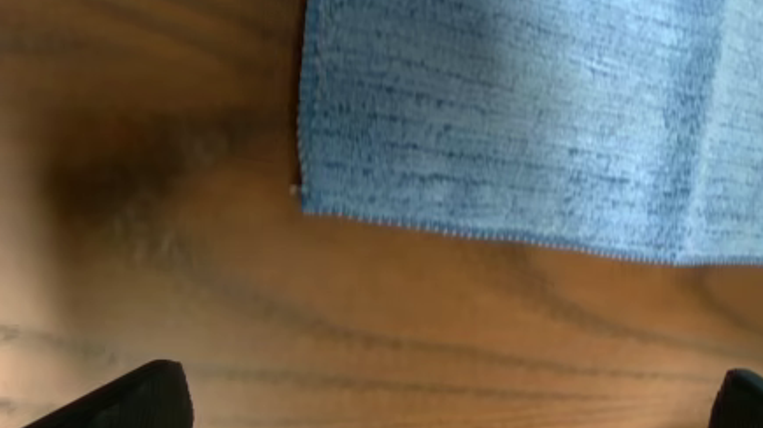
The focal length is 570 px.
**Question:** In the eye-in-hand camera, how far vertically is the cloth @ (600, 49) from the gripper's approach line in millimetres?
**Answer:** Up 29 millimeters

**Question:** Should the jaws be shifted right to match up with the cloth @ (600, 49)? Reply YES or NO.
**Answer:** YES

**Question:** With 60 millimeters more along my pointing direction, would I still be short of the cloth @ (600, 49)? Reply YES or NO.
**Answer:** YES

